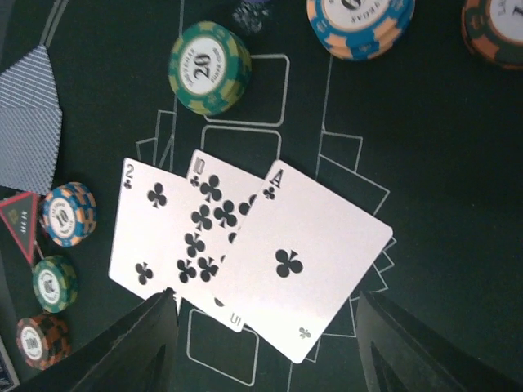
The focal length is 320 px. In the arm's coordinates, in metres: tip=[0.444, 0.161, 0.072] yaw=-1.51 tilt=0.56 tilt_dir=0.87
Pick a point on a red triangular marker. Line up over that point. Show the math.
Red triangular marker: at (23, 224)
Going straight down, the gripper lands at: (319, 258)
Offset right in the image ≈ -0.228 m
Offset up in the image ≈ 0.002 m
Image right, in the arm's axes = (cos(yaw), sin(yaw)) = (cos(-1.51), sin(-1.51)) = (0.061, -0.998)
Image up, in the arm's axes = (-sin(yaw), cos(yaw)) = (0.998, 0.061)
Move = offset right × image right + offset up × image up = -0.228 × (0.061, -0.998) + 0.002 × (0.998, 0.061) = (-0.012, 0.228) m
New position = tip + move = (0.444, 0.161) + (-0.012, 0.228) = (0.432, 0.389) m
Distance to move = √((-0.012)² + 0.228²) = 0.228 m
Lined up before the move (within 0.02 m)? 0.228 ≥ 0.02, so no
